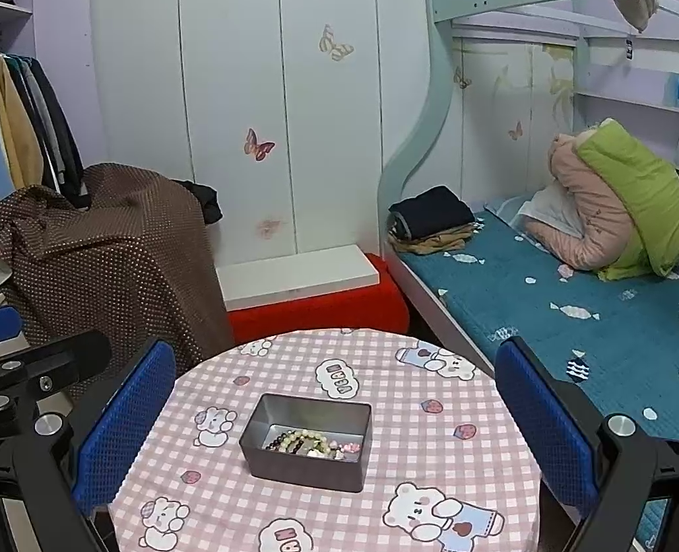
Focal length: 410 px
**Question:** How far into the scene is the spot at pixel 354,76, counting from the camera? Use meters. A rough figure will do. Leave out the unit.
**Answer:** 1.5

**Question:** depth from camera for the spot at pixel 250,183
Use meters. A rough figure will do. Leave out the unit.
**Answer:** 1.6

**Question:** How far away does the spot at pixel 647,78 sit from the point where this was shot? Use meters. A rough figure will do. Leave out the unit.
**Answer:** 1.3

